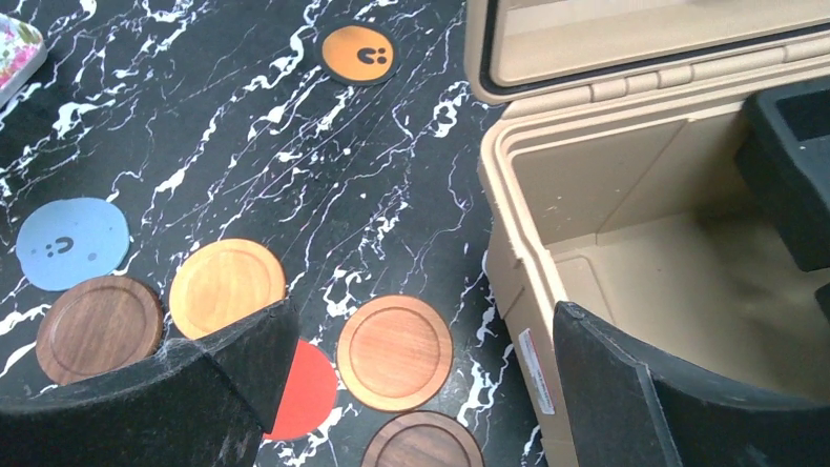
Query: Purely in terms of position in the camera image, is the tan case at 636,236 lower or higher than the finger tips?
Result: higher
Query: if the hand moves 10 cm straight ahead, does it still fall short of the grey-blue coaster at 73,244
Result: yes
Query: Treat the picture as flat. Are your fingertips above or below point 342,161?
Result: below
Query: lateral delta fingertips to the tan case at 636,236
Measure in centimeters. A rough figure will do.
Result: right 18 cm
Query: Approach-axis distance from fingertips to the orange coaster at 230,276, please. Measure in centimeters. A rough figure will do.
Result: approx. 14 cm
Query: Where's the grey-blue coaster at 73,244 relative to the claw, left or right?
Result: left
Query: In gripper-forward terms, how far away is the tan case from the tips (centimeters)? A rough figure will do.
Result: approx. 18 cm
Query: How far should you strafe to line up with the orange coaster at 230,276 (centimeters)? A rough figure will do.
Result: left 16 cm
